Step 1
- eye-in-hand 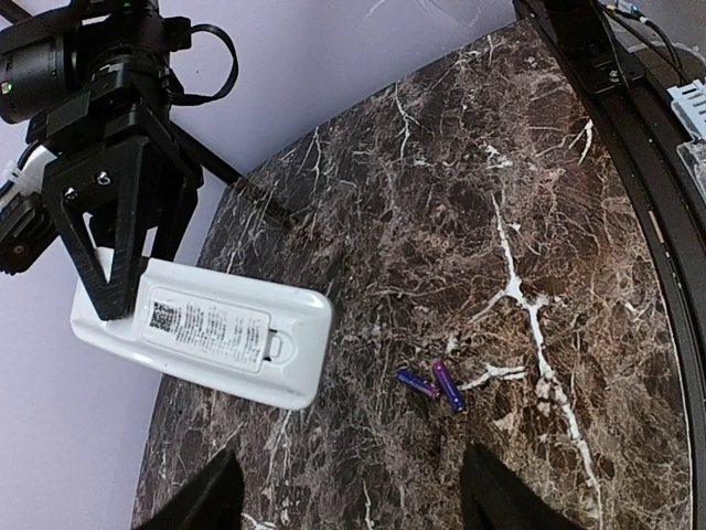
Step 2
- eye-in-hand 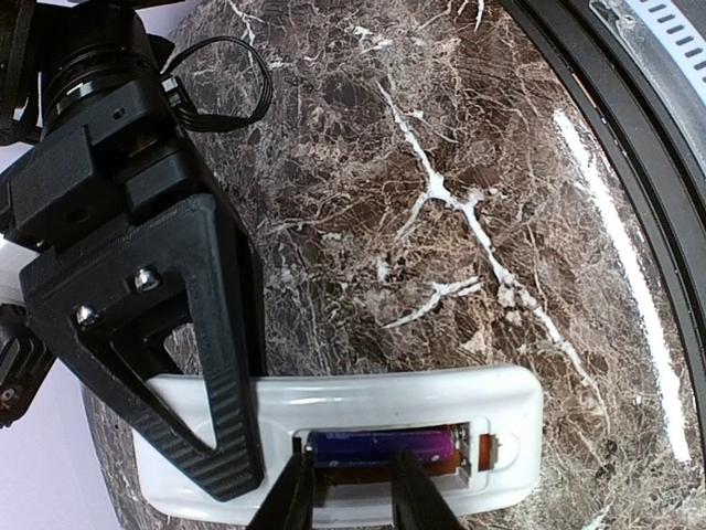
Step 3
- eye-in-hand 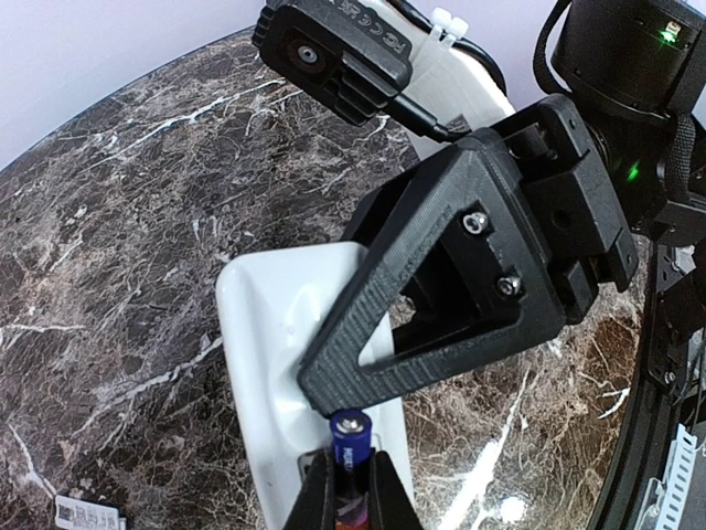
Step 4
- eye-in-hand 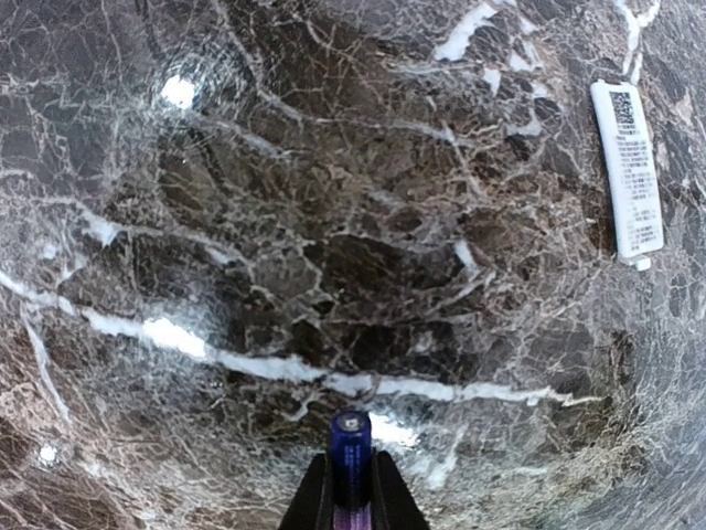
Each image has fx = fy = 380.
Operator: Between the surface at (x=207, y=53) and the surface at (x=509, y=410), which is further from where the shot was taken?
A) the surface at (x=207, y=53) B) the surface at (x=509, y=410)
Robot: B)
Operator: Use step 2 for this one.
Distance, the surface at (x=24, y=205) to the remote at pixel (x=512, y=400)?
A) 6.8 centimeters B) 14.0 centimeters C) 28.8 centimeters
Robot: B)
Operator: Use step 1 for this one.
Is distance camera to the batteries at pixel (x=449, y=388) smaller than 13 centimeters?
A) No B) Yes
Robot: A)
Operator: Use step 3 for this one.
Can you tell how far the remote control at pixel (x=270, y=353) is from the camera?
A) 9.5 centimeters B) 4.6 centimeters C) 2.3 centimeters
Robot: A)
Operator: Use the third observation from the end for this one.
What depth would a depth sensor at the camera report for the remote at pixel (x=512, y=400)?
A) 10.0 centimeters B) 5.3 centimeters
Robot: A)
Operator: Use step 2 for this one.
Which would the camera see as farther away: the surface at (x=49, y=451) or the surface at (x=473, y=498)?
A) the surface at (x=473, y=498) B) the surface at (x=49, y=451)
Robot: B)
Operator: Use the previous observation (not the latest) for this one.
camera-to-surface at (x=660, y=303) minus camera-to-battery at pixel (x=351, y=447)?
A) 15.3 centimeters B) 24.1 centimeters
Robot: B)
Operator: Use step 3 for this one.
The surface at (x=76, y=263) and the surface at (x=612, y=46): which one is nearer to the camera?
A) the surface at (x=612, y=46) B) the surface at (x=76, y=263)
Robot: A)
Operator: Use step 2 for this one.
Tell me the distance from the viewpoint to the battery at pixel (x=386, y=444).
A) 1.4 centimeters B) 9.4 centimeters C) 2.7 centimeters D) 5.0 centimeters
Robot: B)
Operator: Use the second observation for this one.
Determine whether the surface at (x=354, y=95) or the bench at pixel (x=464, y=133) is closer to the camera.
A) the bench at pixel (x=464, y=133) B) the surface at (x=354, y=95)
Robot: A)
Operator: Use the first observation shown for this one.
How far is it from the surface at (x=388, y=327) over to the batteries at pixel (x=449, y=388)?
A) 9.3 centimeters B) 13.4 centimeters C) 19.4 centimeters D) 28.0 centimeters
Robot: A)
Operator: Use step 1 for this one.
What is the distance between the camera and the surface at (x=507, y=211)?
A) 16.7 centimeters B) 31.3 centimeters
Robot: B)
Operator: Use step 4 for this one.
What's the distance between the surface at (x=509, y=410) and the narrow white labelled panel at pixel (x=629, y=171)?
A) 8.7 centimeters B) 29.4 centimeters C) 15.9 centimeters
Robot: A)
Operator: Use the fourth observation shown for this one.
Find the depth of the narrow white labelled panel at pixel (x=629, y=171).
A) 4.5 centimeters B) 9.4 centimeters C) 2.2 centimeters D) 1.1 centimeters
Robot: B)
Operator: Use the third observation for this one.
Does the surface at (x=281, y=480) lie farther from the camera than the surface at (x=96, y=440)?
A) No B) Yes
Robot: A)
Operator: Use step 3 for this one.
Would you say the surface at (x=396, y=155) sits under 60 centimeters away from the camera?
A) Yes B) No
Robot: A)
